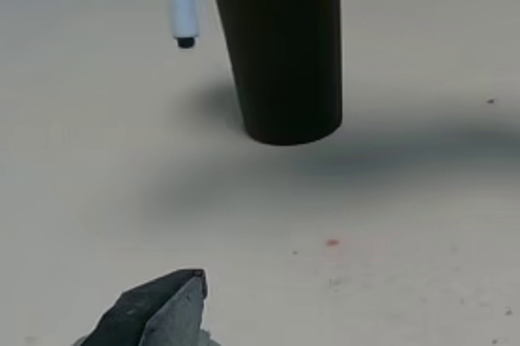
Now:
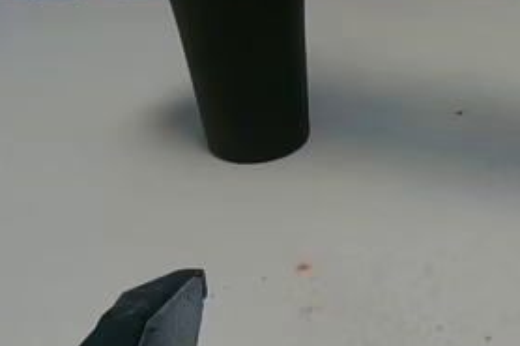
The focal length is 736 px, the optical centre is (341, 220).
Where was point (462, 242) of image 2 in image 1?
[487, 225]
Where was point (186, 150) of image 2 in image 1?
[222, 133]
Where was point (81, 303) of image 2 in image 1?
[120, 273]
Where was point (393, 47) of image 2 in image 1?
[427, 38]
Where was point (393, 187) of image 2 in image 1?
[422, 172]
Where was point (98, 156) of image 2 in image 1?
[138, 136]
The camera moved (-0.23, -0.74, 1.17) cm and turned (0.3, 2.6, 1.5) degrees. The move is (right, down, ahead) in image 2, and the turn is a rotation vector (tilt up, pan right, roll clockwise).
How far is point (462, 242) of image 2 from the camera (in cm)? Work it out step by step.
In image 1: (487, 225)
Lens distortion: small
With the camera's turn undone = (487, 225) rotated by (-0.3, -2.6, -1.5) degrees = (453, 225)
Disparity in y = 225 - 242 = -17 px
Pixels from centre = 225 - 220 = 5 px
Depth = (focal length * move down - pixels from centre * move ahead) / disparity = (736 * (-0.74) - 5 * 1.17) / (-17) = (-544.64 - 5.85) / (-17) = -550.49 / (-17) = 32.4 cm
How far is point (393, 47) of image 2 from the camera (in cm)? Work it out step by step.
In image 1: (427, 38)
Lens distortion: small
With the camera's turn undone = (427, 38) rotated by (-0.3, -2.6, -1.5) degrees = (389, 41)
Disparity in y = 41 - 47 = -6 px, too small to triangulate
Depth ~ 52.6 cm
